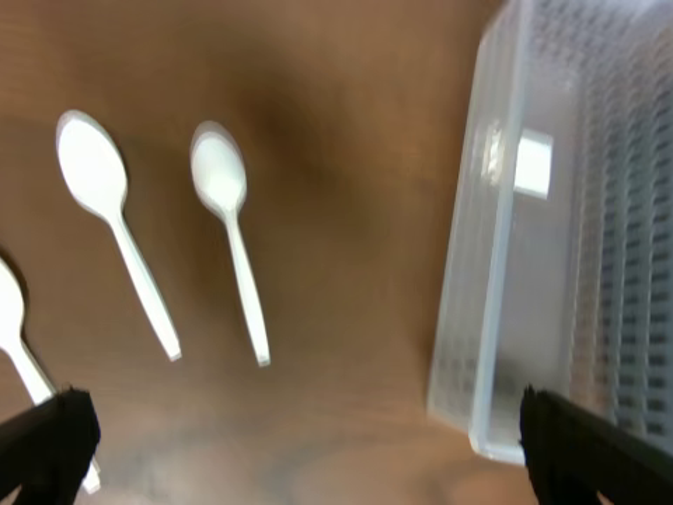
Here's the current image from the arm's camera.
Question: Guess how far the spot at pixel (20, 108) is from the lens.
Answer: 0.296 metres.

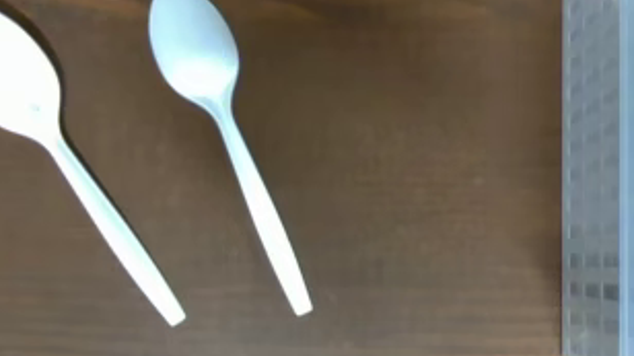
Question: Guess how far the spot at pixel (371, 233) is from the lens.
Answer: 0.317 metres.

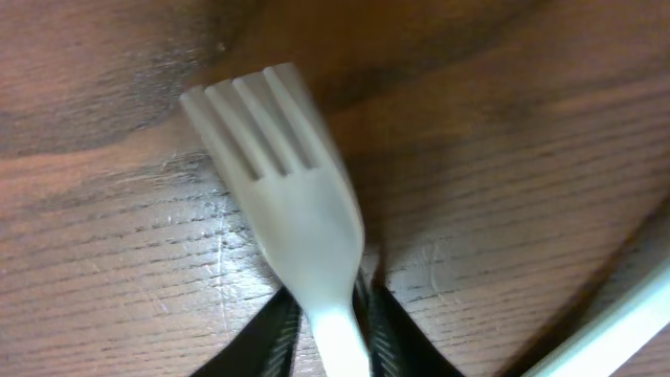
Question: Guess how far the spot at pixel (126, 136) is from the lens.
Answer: 0.075 metres.

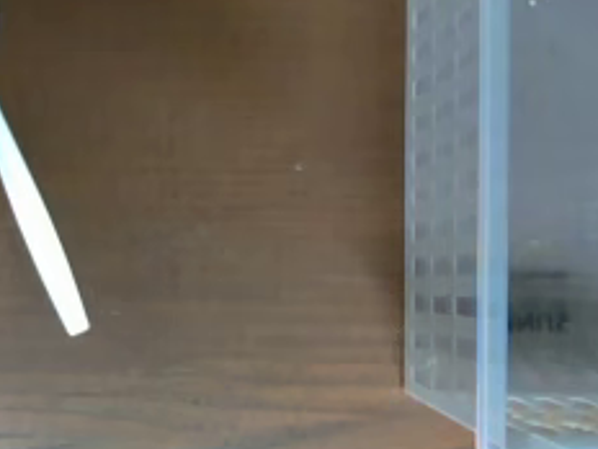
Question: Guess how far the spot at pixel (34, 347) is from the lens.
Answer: 0.297 metres.

